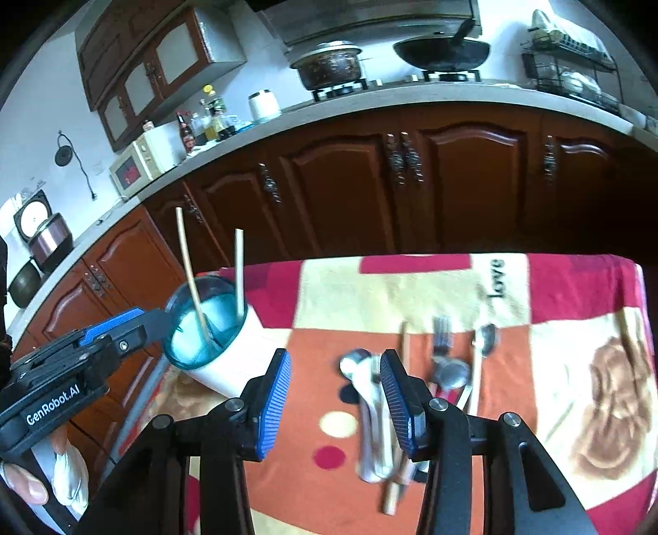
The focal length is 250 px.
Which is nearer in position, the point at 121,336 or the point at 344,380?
the point at 121,336

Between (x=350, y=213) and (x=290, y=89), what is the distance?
797 millimetres

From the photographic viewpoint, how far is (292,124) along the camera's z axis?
0.573m

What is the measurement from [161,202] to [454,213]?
117.6 cm

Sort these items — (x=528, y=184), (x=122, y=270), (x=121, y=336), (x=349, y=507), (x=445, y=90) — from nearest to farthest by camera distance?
(x=121, y=336), (x=349, y=507), (x=445, y=90), (x=528, y=184), (x=122, y=270)

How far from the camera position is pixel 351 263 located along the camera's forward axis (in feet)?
1.227

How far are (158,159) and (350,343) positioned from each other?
138.3 centimetres

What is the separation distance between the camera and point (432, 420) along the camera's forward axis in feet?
0.226

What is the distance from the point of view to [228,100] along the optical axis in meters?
1.005

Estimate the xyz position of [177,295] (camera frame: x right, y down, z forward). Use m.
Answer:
(-0.196, 0.003, 0.282)

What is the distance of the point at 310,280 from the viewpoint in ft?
1.289

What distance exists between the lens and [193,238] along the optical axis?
102.6 cm

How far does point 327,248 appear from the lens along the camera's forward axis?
0.883 metres

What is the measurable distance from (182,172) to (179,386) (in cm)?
79.9

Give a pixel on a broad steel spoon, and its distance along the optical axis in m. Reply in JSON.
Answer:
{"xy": [368, 412], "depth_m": 0.255}

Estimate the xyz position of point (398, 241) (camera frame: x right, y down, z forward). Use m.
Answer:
(0.212, -0.162, 0.775)

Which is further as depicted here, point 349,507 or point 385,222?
point 385,222

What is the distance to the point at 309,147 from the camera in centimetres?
63.0
